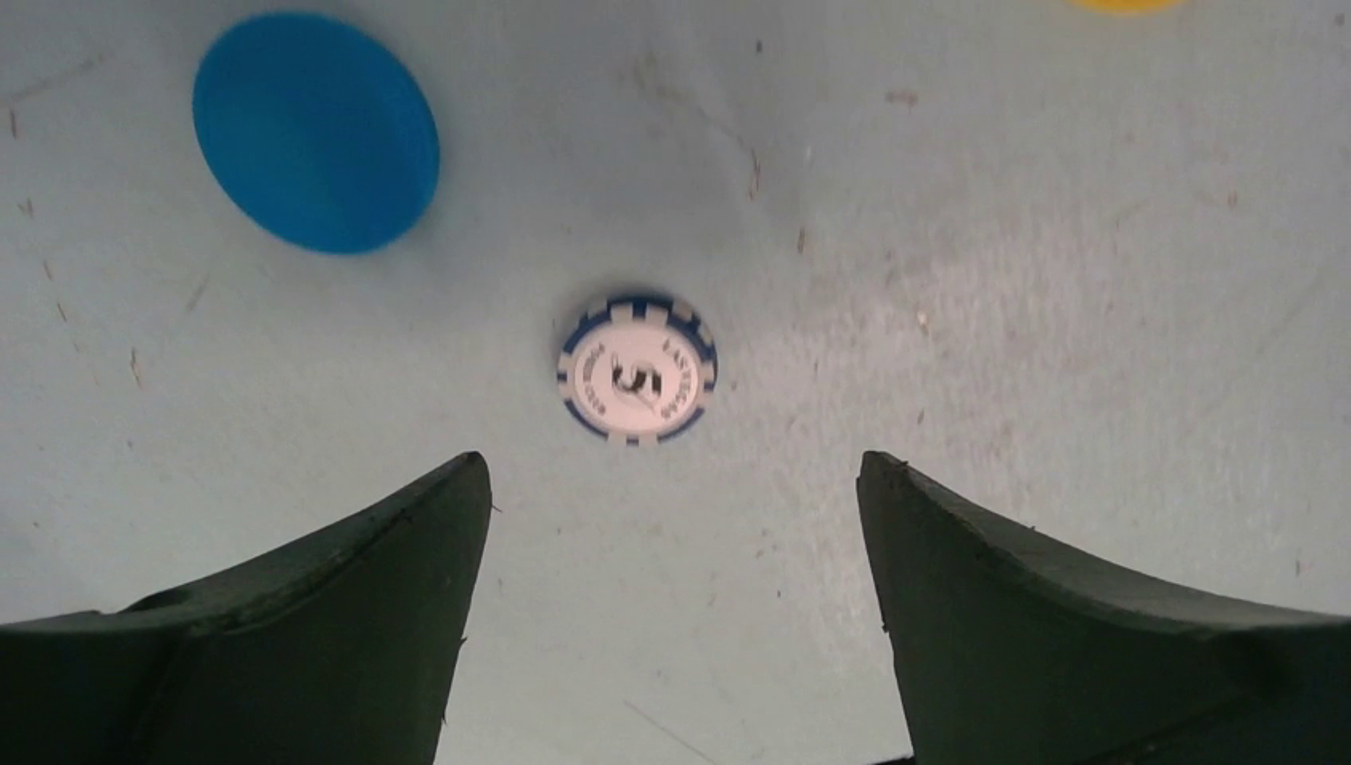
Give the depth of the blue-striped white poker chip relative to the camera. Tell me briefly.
It's 7 inches away.
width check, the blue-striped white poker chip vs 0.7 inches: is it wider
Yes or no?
Yes
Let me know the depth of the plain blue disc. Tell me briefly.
The plain blue disc sits about 6 inches away.
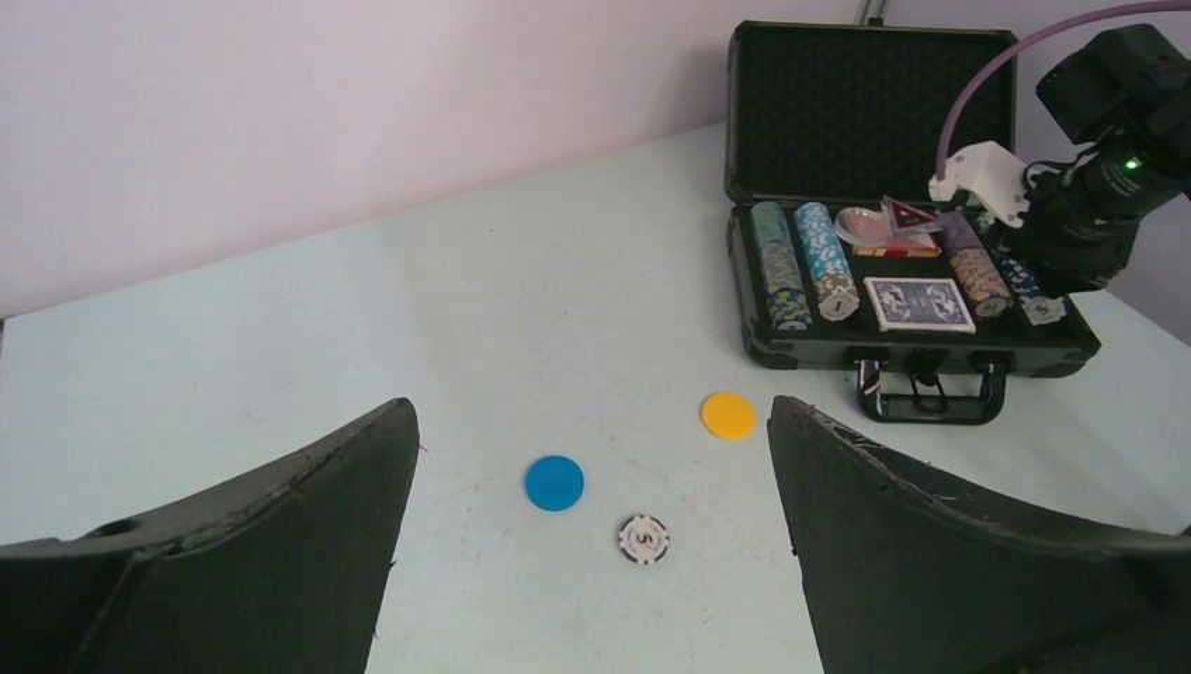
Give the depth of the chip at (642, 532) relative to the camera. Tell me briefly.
It's 19 inches away.
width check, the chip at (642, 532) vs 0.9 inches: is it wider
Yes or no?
Yes
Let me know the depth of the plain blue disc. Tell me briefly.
The plain blue disc sits about 20 inches away.
